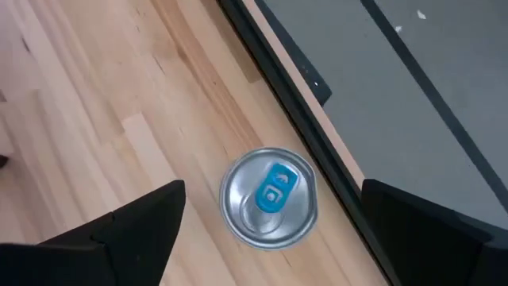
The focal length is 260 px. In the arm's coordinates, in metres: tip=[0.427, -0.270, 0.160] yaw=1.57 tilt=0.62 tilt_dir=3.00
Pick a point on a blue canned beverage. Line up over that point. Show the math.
Blue canned beverage: pixel (268, 202)
Spot straight below the gripper: (267, 192)
Offset right in the image: about 0.000 m
Offset up in the image: about -0.005 m
Image right, in the arm's axes = (cos(yaw), sin(yaw)) = (cos(1.57), sin(1.57)) = (0.001, 1.000)
Image up, in the arm's axes = (-sin(yaw), cos(yaw)) = (-1.000, 0.001)
Move = offset right * image right + offset up * image up = 0.000 * (0.001, 1.000) + (-0.005) * (-1.000, 0.001) = (0.005, 0.000) m
New position = tip + move = (0.427, -0.270) + (0.005, 0.000) = (0.432, -0.270) m
Distance to move = sqrt(0.005^2 + 0.000^2) = 0.005 m
Already lined up (within 0.02 m)? 0.005 < 0.02, so yes
